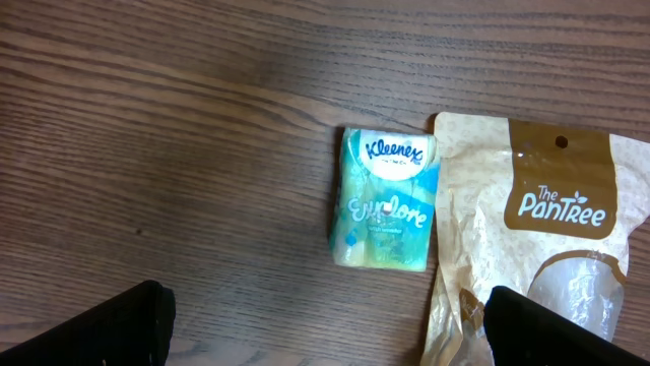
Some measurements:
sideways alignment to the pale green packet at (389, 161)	Right: 1.3 inches
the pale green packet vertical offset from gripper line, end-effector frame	Up: 0.3 inches
